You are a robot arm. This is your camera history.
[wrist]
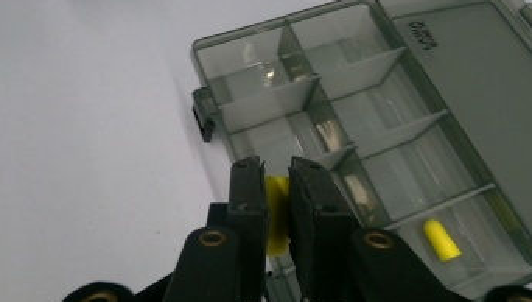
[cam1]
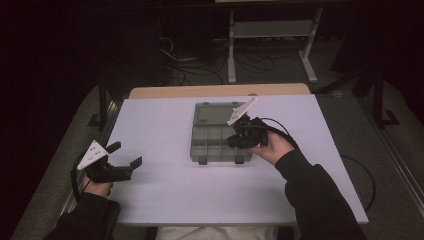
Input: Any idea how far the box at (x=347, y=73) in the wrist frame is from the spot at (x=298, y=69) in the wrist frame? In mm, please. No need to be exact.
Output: 33 millimetres
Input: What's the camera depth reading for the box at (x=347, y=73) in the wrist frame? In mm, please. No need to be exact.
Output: 222 millimetres
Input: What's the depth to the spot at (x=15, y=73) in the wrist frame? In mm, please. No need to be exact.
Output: 239 millimetres
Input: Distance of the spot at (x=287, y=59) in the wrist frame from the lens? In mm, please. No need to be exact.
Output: 243 millimetres
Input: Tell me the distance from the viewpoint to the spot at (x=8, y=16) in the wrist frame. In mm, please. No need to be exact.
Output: 257 millimetres
